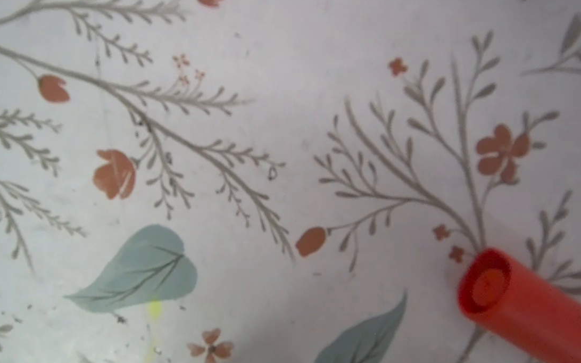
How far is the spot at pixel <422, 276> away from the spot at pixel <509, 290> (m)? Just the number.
0.019

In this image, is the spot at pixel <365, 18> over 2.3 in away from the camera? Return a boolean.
True

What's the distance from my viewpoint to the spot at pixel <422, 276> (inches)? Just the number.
3.7

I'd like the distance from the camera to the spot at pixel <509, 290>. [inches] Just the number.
3.2

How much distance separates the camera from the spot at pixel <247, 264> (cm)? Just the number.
9.1

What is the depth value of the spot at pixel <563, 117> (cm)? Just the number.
9.6

